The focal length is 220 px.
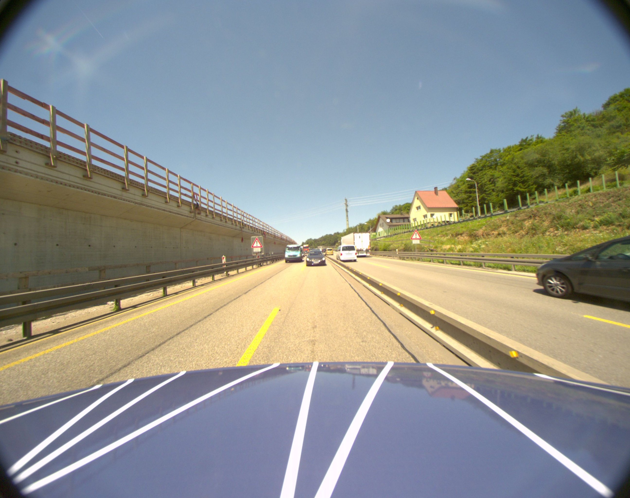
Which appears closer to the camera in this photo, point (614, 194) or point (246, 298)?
point (246, 298)

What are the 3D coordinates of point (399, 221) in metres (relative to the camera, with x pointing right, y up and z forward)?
(26.49, 9.49, 70.35)

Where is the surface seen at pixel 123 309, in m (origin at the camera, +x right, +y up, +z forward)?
(-6.14, -1.86, 7.03)

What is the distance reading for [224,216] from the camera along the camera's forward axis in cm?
2044

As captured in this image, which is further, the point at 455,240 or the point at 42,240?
the point at 455,240

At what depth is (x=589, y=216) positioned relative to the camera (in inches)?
582

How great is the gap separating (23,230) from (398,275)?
50.9 feet

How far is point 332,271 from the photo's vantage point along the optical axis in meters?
15.9

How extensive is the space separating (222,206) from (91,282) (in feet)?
38.9

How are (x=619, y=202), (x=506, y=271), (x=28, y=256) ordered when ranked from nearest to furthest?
1. (x=28, y=256)
2. (x=506, y=271)
3. (x=619, y=202)

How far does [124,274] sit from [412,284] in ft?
44.4

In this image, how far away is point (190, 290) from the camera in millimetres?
10192

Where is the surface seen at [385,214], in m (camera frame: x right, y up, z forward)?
(23.51, 12.57, 75.43)

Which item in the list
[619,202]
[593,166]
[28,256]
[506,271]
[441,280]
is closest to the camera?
[28,256]

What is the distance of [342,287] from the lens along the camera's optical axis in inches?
371

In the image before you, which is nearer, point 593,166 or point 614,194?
point 614,194

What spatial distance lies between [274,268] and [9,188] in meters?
15.7

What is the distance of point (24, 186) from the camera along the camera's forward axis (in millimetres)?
6491

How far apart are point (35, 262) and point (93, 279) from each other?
6.74ft

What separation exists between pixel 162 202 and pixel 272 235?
3008 centimetres

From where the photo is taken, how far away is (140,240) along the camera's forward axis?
38.9 ft

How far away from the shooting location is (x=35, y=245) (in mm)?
7398

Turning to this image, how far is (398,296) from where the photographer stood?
5282 millimetres
